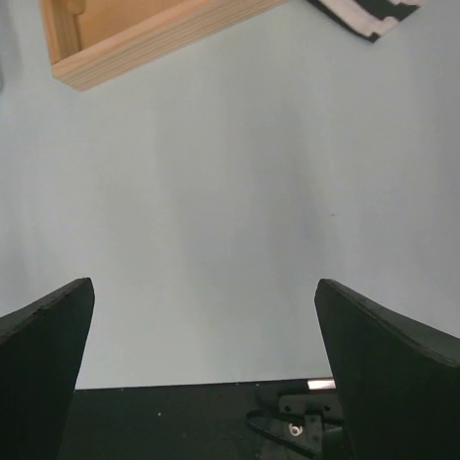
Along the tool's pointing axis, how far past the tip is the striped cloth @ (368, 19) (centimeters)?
32.3 centimeters
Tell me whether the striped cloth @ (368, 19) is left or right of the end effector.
right
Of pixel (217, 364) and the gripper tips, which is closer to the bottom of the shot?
pixel (217, 364)
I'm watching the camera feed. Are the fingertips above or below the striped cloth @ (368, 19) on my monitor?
below
